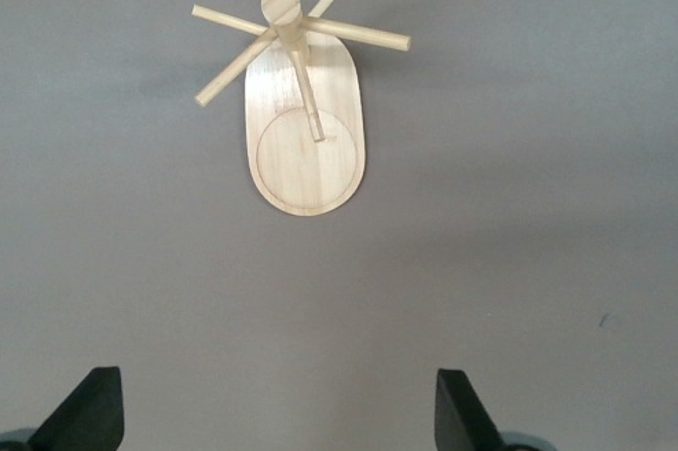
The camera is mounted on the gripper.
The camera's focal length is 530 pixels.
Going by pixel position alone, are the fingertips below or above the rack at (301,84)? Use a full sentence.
In the image, the fingertips are below the rack at (301,84).
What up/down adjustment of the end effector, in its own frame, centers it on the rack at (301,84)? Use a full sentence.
In the tool frame, the up-or-down offset from the tool line to the rack at (301,84) is 0.135 m up.
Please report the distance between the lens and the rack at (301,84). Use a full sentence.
In this image, the depth of the rack at (301,84) is roughly 0.463 m.
